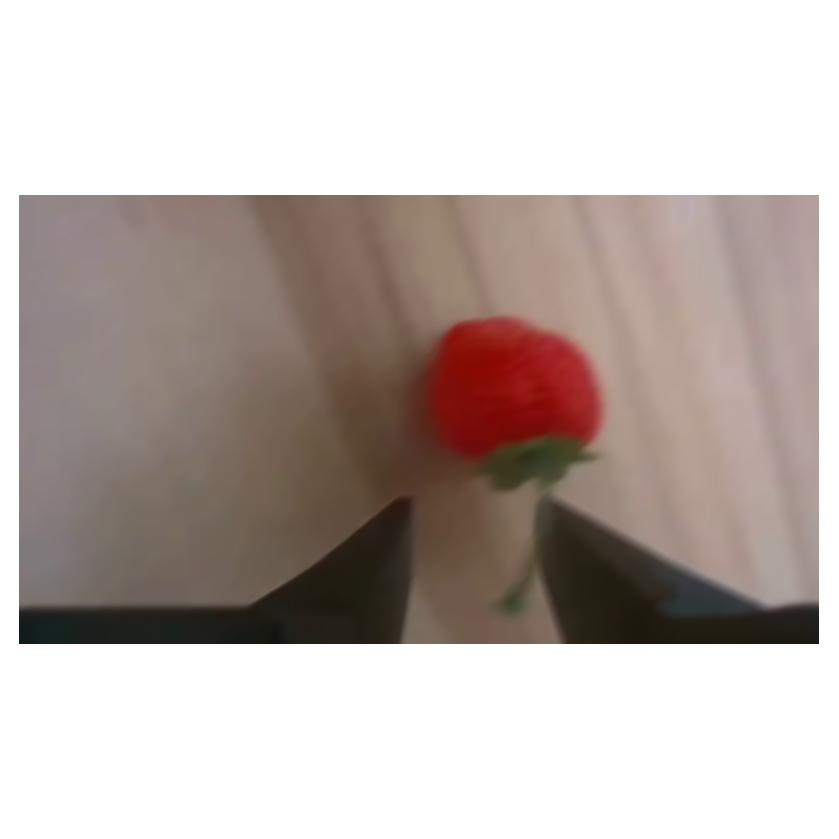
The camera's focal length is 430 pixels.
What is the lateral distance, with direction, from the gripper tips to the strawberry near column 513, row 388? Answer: Right: 0.2 in
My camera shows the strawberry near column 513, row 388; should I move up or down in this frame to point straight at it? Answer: Up
